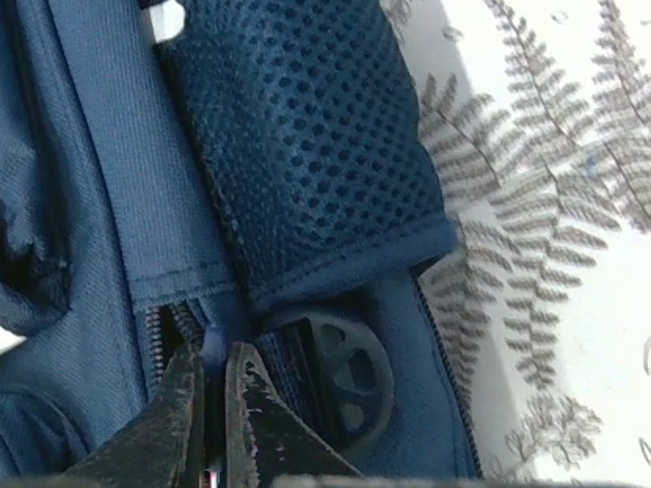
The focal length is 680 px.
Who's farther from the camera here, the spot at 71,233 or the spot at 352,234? spot at 71,233
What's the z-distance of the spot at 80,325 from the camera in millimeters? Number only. 162
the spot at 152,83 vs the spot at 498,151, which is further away spot at 498,151
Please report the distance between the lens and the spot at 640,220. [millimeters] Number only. 161
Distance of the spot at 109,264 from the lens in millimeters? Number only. 151
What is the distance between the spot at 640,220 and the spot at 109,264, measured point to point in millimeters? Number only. 119
